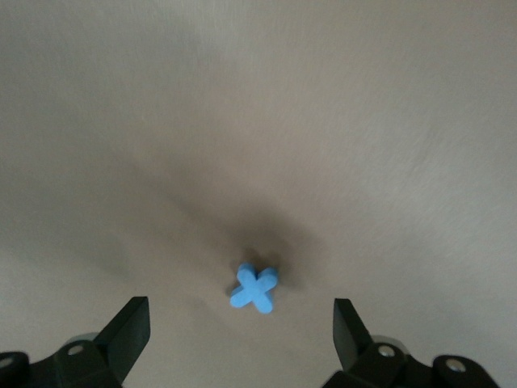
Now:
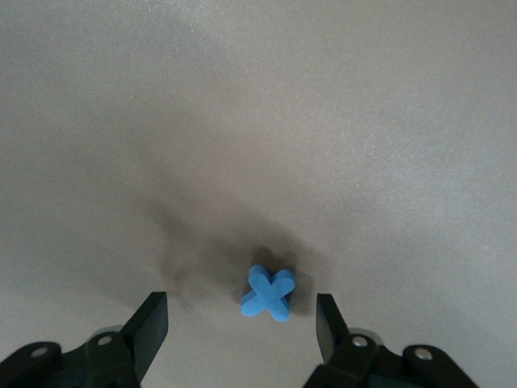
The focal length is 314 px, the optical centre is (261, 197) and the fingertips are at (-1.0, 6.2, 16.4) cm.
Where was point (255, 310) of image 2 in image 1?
[242, 302]
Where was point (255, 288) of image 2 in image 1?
[243, 283]
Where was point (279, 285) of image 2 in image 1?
[263, 281]
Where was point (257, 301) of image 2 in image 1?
[244, 294]
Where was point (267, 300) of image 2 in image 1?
[253, 294]
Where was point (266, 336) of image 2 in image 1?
[252, 327]
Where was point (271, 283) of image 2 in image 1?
[256, 279]
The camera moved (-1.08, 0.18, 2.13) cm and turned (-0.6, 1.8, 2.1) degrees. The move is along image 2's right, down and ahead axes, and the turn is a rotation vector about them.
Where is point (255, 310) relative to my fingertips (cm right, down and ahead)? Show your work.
Match in image 1: (242, 302)
Lens distortion: small
Corrected for the turn = (242, 302) rotated by (0.6, -1.8, -2.1) degrees = (236, 299)
Disparity in x = 236 − 255 = -19 px
Pixels from centre = 236 − 261 = -25 px
Depth = (focal length × move right − pixels from centre × move ahead) / disparity = (314 × (-1.08) − (-25) × 2.13) / (-19) = (-339.12 − (-53.25)) / (-19) = -285.87 / (-19) = 15.0 cm
Right of the camera = (x − centre x) × depth / focal length = (255 − 261) × 15.0 / 314 = -0.3 cm
Down from the camera = (y − centre y) × depth / focal length = (310 − 197) × 15.0 / 314 = 5.4 cm
From the fingertips = (right, down, depth) − fingertips = (-0.3, 5.4, 15.0) − (-1.0, 6.2, 16.4) = (0.7, -0.8, -1.4) cm
Would the fingertips close on that exact spot? yes
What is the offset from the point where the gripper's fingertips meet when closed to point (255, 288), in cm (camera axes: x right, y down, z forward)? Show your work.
Match in image 1: (243, 283)
Lens distortion: small
Corrected for the turn = (243, 283) rotated by (0.6, -1.8, -2.1) degrees = (236, 280)
Disparity in x = 236 − 255 = -19 px
Pixels from centre = 236 − 261 = -25 px
Depth = (focal length × move right − pixels from centre × move ahead) / disparity = (314 × (-1.08) − (-25) × 2.13) / (-19) = (-339.12 − (-53.25)) / (-19) = -285.87 / (-19) = 15.0 cm
Right of the camera = (x − centre x) × depth / focal length = (255 − 261) × 15.0 / 314 = -0.3 cm
Down from the camera = (y − centre y) × depth / focal length = (288 − 197) × 15.0 / 314 = 4.3 cm
From the fingertips = (right, down, depth) − fingertips = (-0.3, 4.3, 15.0) − (-1.0, 6.2, 16.4) = (0.7, -1.9, -1.4) cm
Would the fingertips close on that exact spot? no
